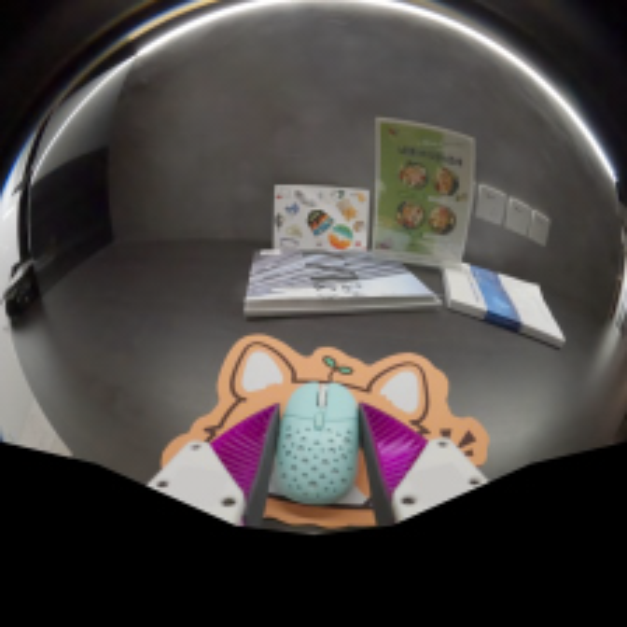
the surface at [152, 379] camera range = 216 mm
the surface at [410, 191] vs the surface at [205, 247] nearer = the surface at [410, 191]
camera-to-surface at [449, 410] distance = 205 mm
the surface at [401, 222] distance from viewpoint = 457 mm
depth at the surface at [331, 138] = 445 mm
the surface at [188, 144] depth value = 472 mm
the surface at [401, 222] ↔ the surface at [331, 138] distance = 248 mm
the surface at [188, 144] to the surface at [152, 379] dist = 608 mm
